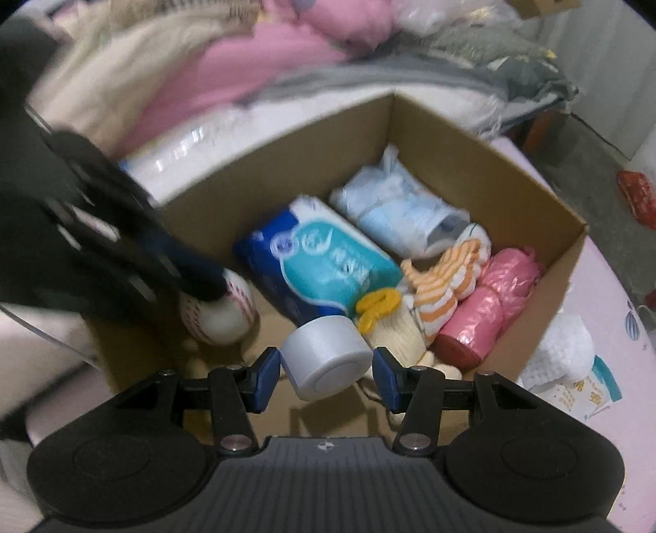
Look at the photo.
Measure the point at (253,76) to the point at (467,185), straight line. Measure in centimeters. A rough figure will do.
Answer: 28 cm
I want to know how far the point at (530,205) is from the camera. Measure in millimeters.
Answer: 207 mm
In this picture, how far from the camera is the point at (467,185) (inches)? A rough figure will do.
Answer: 10 in
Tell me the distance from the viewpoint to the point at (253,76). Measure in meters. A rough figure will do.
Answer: 0.31 m
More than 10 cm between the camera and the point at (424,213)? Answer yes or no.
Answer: Yes
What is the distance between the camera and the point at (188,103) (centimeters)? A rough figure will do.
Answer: 28 cm
